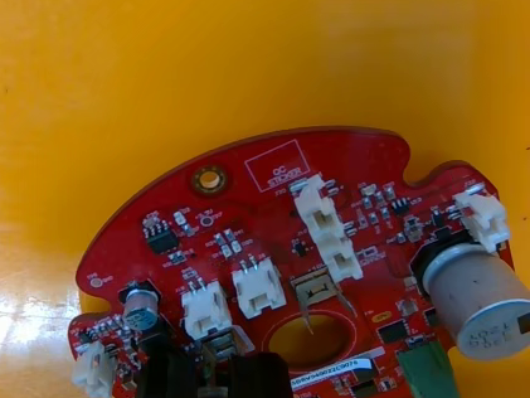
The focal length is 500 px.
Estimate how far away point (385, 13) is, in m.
0.092
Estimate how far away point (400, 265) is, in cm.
9.7
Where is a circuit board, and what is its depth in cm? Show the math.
Pixel: (224, 216)
Endpoints: (91, 246), (425, 294)
Apparent span = sqrt((425 - 91)^2 + (294 - 246)^2) = 337 px
True span: about 6.7 cm
Distance = focal length * true span / apparent span = 500 * 6.7 / 337 = 9.9 cm
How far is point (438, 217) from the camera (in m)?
0.093
